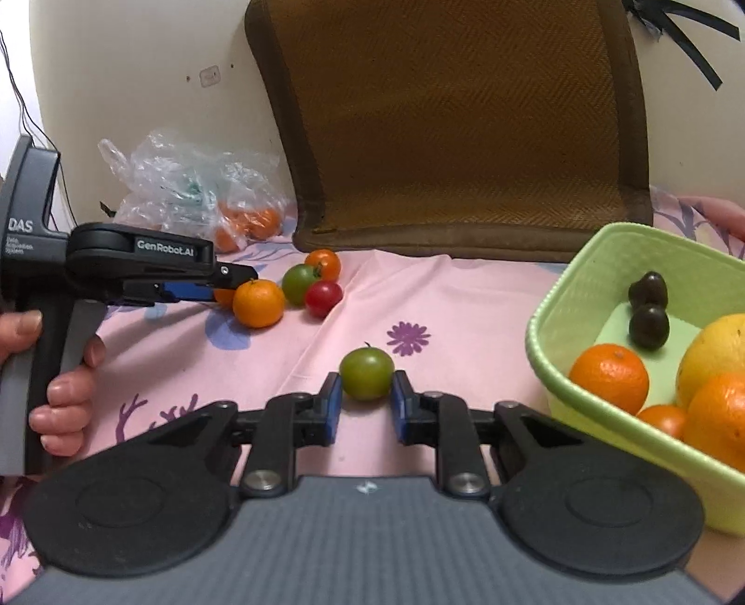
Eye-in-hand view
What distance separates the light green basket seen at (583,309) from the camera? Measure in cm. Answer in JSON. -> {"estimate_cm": 15.0}
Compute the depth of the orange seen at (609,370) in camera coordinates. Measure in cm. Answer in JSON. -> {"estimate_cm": 11.4}
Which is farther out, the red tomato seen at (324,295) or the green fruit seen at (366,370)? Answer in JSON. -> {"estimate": "red tomato"}
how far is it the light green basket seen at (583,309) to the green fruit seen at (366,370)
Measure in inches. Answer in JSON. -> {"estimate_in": 4.4}
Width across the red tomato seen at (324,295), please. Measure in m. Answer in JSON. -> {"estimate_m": 0.026}
